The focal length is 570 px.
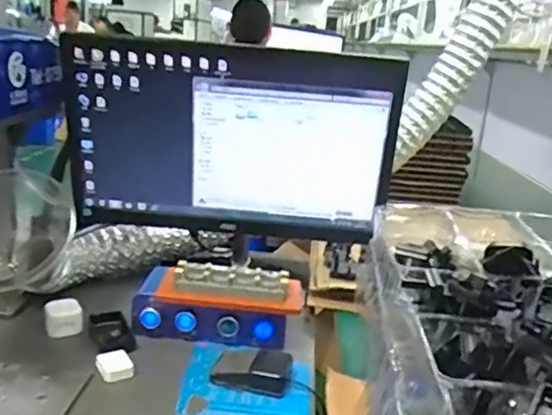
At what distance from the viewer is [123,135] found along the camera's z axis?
840 mm

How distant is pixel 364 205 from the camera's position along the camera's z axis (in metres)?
0.845

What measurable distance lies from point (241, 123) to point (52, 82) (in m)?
0.264

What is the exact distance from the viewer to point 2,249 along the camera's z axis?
0.890 m

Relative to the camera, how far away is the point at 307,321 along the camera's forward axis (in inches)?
35.34

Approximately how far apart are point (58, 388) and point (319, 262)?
1.579ft

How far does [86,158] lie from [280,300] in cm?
35.6

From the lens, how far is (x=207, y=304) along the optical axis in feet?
2.615

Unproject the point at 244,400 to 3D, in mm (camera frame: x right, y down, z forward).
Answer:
(-39, 235, 696)

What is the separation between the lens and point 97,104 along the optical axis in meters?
0.806

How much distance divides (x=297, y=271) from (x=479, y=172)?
5.842 feet

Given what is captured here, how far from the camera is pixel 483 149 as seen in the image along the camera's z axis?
2.649 meters

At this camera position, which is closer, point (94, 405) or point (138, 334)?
point (94, 405)

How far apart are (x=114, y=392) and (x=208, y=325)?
0.161 m

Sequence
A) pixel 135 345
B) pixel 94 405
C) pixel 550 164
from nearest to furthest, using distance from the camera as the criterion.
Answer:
pixel 94 405 < pixel 135 345 < pixel 550 164

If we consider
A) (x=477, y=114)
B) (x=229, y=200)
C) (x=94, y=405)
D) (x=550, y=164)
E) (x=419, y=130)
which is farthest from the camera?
(x=477, y=114)

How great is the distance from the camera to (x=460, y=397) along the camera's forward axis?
364mm

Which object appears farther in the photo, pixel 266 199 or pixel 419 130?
pixel 419 130

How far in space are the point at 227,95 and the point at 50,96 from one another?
255 millimetres

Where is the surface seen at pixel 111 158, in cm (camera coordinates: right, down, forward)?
(-24.7, -7.4, 85.7)

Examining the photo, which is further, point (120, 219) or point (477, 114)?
point (477, 114)

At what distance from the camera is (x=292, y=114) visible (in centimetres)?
79.7

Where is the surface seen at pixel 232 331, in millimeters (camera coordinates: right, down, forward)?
(-62, 175, 807)
